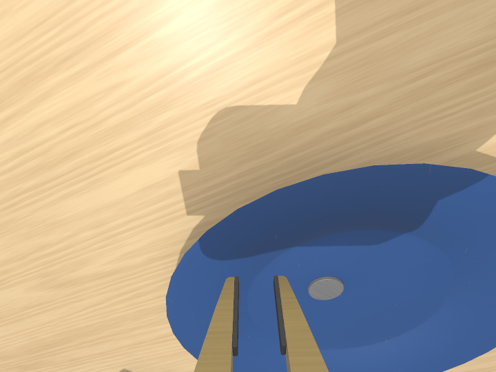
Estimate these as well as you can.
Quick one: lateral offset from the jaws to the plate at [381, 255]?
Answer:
right: 6.7 cm
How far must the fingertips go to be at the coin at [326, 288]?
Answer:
6.6 cm
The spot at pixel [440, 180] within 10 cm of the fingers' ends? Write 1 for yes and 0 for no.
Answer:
1
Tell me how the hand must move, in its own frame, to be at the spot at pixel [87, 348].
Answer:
left: 12.2 cm, down: 12.2 cm and forward: 4.6 cm
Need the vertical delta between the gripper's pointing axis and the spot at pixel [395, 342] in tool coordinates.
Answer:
down: 10.5 cm
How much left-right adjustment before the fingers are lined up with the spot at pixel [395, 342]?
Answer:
right: 10.0 cm
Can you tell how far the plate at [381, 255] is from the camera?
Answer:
15.8 cm
